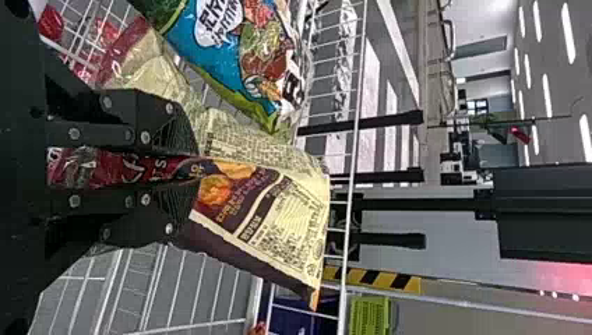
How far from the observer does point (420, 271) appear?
1.75 metres

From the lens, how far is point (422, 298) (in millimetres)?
1455

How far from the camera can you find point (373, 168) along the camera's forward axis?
144.03 inches

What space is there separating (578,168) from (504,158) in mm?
8068

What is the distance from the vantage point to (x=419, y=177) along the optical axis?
53.87 inches

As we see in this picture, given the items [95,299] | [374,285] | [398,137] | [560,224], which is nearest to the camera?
[95,299]

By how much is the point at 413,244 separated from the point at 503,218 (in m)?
0.40

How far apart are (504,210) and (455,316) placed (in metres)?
0.88

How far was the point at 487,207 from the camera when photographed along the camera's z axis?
1.02 meters

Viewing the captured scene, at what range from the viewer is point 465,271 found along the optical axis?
1.65 meters

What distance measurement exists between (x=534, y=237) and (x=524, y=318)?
2.335ft

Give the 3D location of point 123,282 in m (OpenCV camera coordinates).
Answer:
(-0.274, 0.180, 0.465)

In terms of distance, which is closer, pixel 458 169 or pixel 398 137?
pixel 398 137

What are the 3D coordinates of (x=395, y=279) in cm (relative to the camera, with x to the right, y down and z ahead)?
(55.5, 66.3, 175.9)

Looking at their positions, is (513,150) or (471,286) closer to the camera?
(471,286)

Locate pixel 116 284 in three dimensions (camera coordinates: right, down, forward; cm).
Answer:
(-27.9, 17.9, 45.5)

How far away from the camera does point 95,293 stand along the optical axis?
43.4cm

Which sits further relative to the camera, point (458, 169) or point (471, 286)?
point (458, 169)

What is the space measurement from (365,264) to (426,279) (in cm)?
37.3

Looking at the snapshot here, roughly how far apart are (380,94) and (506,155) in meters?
5.75

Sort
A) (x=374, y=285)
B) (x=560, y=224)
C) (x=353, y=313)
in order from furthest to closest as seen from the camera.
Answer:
(x=374, y=285), (x=353, y=313), (x=560, y=224)

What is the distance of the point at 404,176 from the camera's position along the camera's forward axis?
1402 millimetres

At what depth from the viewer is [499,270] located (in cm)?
157.1
